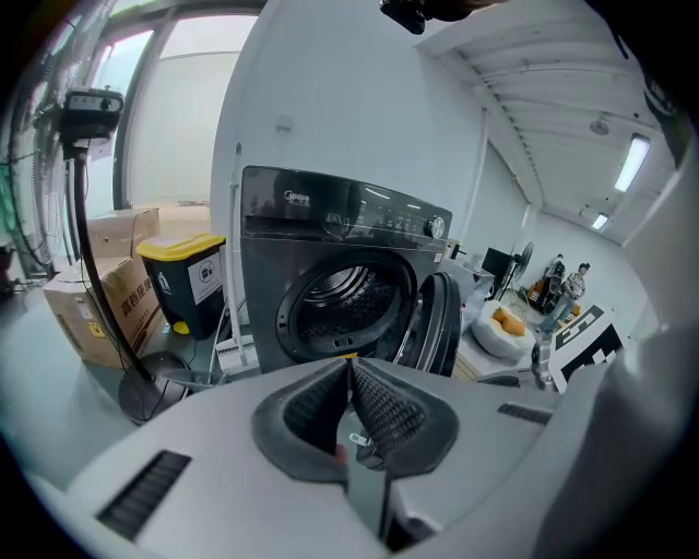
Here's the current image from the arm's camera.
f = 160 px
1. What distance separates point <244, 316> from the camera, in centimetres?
I'd say 100 cm.
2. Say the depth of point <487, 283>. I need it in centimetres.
137 cm from the camera.
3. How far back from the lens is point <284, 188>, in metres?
0.29 m or so.
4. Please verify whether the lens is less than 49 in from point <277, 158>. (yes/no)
yes
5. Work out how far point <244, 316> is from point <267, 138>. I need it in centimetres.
roughly 114 cm
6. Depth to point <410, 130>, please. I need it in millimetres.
About 1028 mm.
